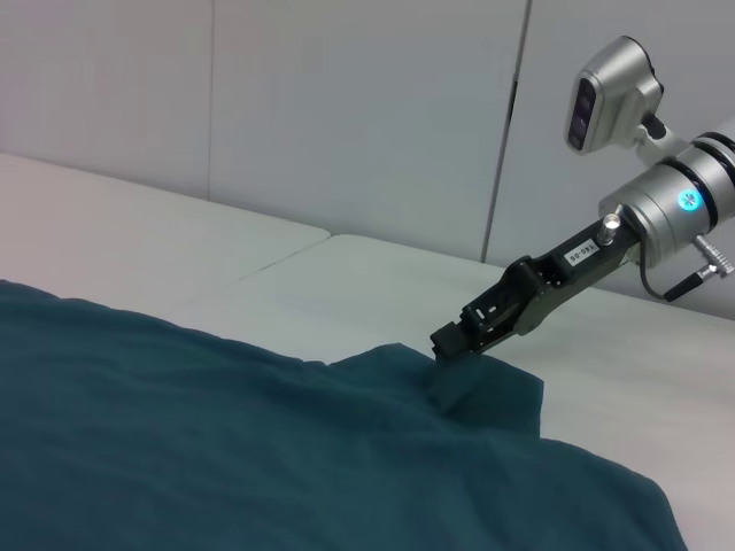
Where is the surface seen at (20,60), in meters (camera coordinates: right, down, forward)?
(-0.480, -0.312, 0.999)

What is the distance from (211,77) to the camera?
2.956 ft

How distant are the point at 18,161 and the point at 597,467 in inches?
36.39

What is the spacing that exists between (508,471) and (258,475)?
14.3 centimetres

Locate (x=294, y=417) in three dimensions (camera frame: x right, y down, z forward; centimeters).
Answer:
(-4.1, 8.7, 44.2)

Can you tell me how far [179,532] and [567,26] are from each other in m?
0.624

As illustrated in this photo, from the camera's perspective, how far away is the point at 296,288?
0.675 meters

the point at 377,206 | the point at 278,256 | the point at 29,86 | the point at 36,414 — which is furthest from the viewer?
the point at 29,86

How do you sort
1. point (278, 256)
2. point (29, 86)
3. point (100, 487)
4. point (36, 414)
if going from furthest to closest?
point (29, 86), point (278, 256), point (36, 414), point (100, 487)

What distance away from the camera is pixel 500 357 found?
58.2cm

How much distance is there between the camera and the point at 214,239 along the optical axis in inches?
31.07

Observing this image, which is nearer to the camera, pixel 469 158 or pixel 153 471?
pixel 153 471

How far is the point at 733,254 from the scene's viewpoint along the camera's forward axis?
2.438ft

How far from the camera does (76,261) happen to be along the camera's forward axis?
0.672 m

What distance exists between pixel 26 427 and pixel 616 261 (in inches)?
15.02

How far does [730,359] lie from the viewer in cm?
63.7

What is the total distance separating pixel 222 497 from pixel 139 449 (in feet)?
0.207

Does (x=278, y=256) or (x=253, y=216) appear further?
(x=253, y=216)

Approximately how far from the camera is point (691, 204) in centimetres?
47.0

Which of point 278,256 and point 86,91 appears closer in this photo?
point 278,256

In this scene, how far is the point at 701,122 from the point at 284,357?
0.493m

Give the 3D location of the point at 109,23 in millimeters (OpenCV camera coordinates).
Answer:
(-329, -339, 931)

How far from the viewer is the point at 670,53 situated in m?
0.701
